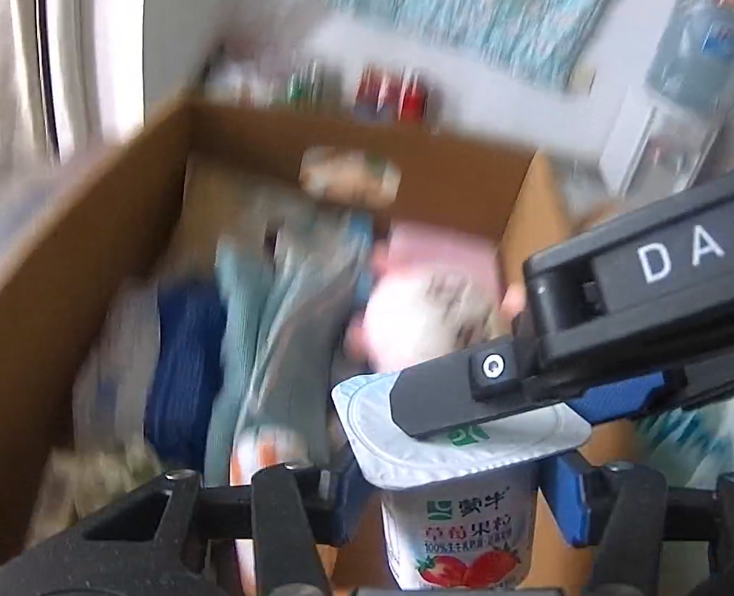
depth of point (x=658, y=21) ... 149.0 cm
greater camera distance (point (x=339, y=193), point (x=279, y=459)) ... point (x=339, y=193)
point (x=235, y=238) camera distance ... 39.9 cm
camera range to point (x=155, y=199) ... 40.9 cm
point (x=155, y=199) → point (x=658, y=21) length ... 179.4 cm
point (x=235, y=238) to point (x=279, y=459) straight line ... 19.5 cm
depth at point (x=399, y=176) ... 43.8 cm
